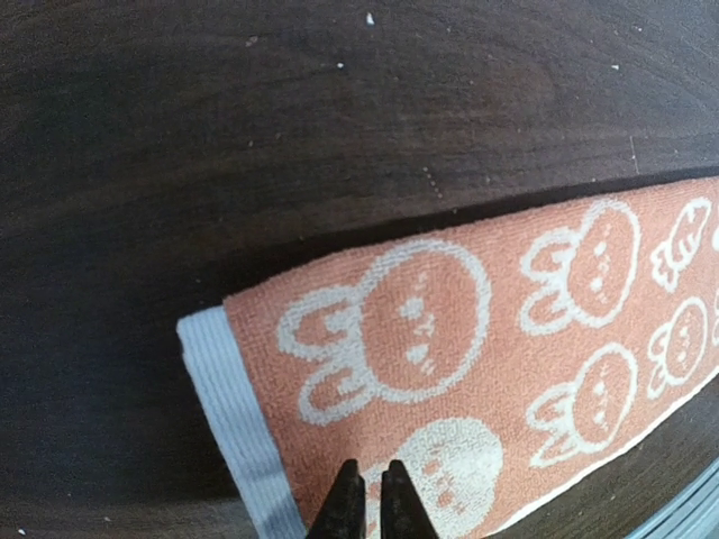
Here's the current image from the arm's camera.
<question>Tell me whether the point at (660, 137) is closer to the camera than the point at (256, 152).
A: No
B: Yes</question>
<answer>A</answer>
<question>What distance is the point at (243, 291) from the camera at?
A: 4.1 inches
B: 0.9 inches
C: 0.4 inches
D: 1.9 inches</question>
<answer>A</answer>
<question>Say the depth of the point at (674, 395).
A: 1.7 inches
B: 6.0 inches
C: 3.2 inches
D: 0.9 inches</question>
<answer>B</answer>
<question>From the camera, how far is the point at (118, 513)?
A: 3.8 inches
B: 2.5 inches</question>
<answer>A</answer>
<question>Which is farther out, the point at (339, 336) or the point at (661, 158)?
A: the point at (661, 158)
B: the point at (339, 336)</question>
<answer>A</answer>
